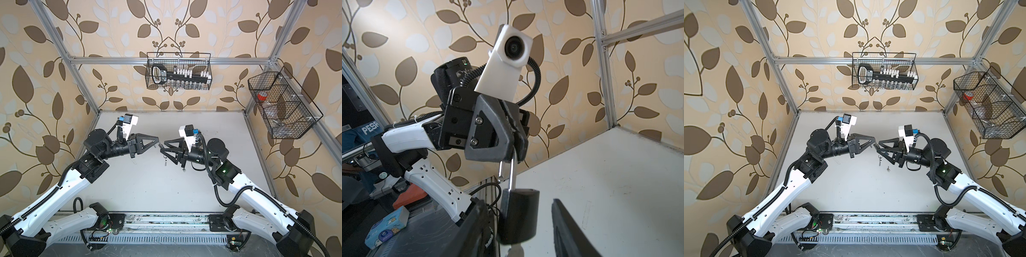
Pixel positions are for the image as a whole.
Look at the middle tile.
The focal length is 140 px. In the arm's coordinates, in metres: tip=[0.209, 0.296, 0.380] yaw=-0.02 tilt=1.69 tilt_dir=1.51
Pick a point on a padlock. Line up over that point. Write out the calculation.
Padlock: at (517, 213)
Where the gripper would land: (517, 207)
Error right in the image ≈ 0.000 m
Error up in the image ≈ -0.005 m
Image right, in the arm's axes = (cos(yaw), sin(yaw)) = (cos(-0.02), sin(-0.02)) = (1.000, -0.020)
Image up, in the arm's axes = (-sin(yaw), cos(yaw)) = (0.020, 1.000)
Move = error right × image right + error up × image up = 0.000 × (1.000, -0.020) + (-0.005) × (0.020, 1.000) = (0.000, -0.005) m
Target = tip + move = (0.209, 0.296) + (0.000, -0.005) = (0.209, 0.291) m
Length of the move = √(0.000² + (-0.005)²) = 0.005 m
Lined up before the move (within 0.02 m)? 0.005 < 0.02, so yes
